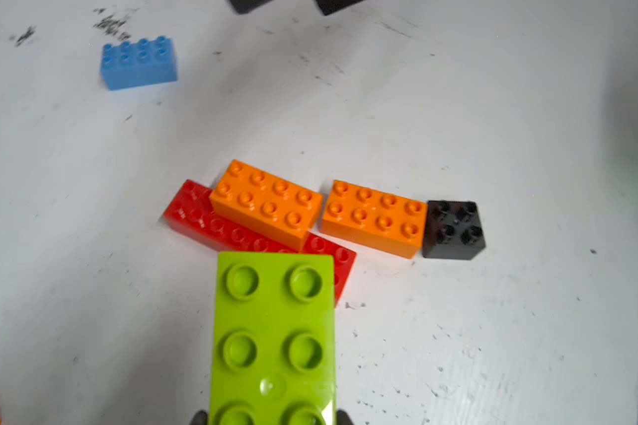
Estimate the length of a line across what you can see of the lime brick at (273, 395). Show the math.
Actual size ≈ 3.1 cm
Edge pixels: (210, 395), (336, 395)
Size in the image = 336 - 210 = 126 px
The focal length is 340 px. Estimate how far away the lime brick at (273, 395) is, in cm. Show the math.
Distance = focal length * actual size / size in the image = 340 * 3.1 / 126 = 8.4 cm
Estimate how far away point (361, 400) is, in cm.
19.1
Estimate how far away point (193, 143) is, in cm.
27.8
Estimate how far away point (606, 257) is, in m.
0.220
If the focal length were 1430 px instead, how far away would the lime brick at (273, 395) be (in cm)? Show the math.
Distance = focal length * actual size / size in the image = 1430 * 3.1 / 126 = 35.2 cm
